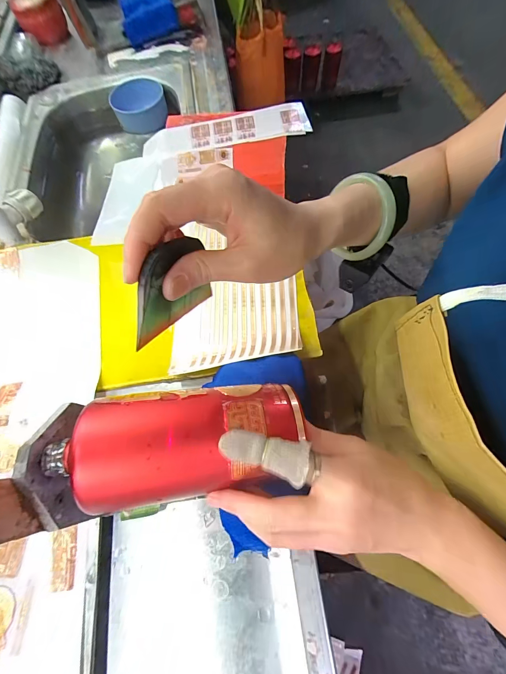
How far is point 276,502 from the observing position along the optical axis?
0.20 m

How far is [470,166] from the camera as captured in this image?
276 mm

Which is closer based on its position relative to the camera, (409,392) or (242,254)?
(242,254)

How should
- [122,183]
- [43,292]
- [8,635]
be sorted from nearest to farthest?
[8,635], [43,292], [122,183]

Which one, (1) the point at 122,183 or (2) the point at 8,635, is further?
(1) the point at 122,183

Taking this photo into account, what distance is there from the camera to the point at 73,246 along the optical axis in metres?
0.44

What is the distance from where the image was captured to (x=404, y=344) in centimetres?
22.7

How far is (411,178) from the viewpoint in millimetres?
285

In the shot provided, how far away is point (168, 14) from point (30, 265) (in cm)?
65.5

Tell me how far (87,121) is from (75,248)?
16.06 inches

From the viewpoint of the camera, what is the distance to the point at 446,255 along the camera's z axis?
0.24 m

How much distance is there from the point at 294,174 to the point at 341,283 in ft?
4.43

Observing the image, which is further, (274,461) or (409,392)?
(409,392)

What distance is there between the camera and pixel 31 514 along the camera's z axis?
0.21 metres

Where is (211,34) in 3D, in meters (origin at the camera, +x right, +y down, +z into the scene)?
(-0.096, -0.698, 0.675)

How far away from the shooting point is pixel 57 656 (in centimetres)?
25.9

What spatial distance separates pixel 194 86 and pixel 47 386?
634mm

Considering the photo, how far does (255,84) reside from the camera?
0.97 meters

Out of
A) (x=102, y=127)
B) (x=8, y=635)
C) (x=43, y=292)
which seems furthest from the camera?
(x=102, y=127)

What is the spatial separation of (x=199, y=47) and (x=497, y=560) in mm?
980

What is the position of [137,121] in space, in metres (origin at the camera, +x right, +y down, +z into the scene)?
(-0.240, -0.450, 0.609)

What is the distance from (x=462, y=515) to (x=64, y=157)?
0.85 m

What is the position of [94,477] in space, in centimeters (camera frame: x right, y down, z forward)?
(-11.2, 9.9, 20.6)
